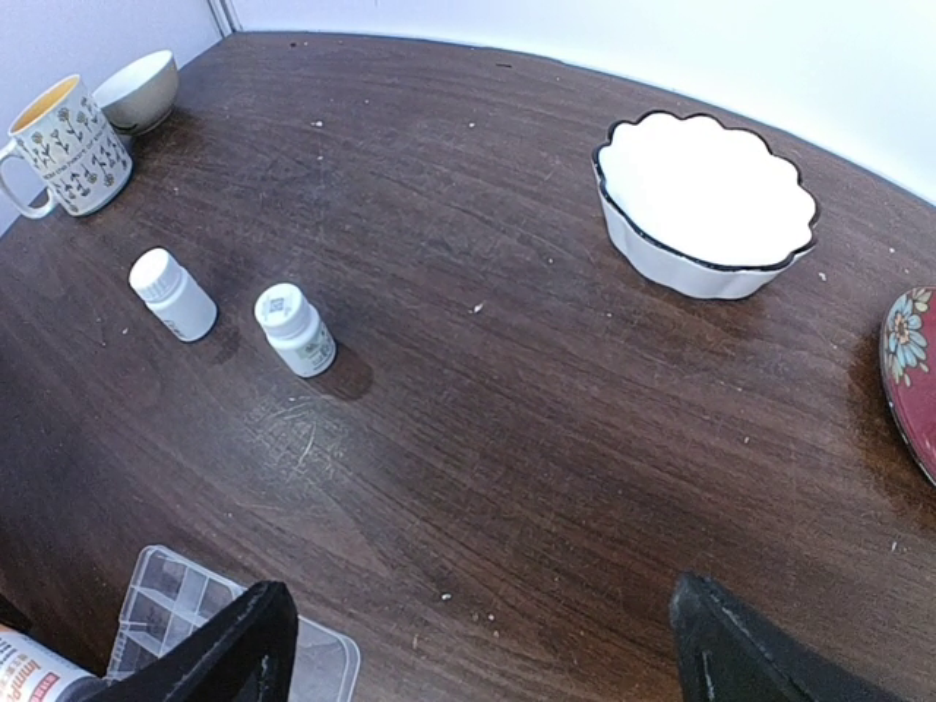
(1) Shift needed to aim at the small white bottle located at (297, 332), excluding any forward motion, in inches?
Solution: Adjust 3.5 in left and 0.0 in up.
(2) To center the gripper on the scalloped white bowl located at (710, 212), go left or right?
Solution: I'm going with right.
(3) How far away from the viewer does the small white bottle located at (297, 332) sit, in inches?
Solution: It's roughly 9.1 in from the lens.
(4) Along the direction of approach, how far does the scalloped white bowl located at (710, 212) lie ahead of the tips, in inches?
Solution: That'd be 9.2 in.
